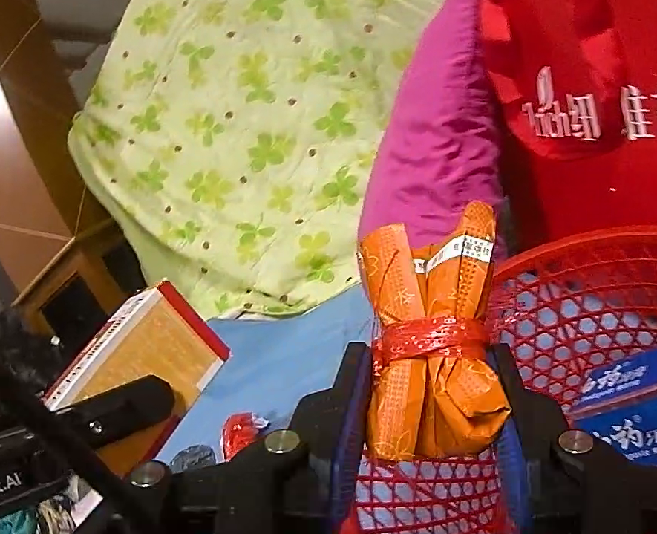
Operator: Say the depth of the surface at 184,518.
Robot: Roughly 7.2 cm.
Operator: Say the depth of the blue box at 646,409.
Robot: Roughly 19.8 cm.
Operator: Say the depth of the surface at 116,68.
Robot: Roughly 121.7 cm.
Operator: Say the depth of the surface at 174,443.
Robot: Roughly 74.3 cm.
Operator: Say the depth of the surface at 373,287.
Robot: Roughly 13.3 cm.
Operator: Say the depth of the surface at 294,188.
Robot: Roughly 115.3 cm.
